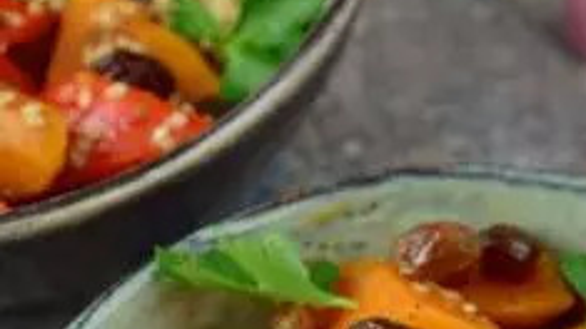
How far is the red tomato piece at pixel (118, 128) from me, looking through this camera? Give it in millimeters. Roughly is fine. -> Approx. 541 mm
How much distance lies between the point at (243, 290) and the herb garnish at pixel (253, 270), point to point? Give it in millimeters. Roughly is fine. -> Approx. 6 mm
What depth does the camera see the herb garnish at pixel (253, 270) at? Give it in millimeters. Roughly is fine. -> Approx. 501 mm
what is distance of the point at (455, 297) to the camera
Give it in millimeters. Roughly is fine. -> Approx. 506 mm
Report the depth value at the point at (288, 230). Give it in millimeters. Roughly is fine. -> Approx. 517 mm
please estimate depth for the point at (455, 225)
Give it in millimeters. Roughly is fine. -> Approx. 510 mm
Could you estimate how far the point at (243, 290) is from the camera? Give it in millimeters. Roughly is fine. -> Approx. 505 mm
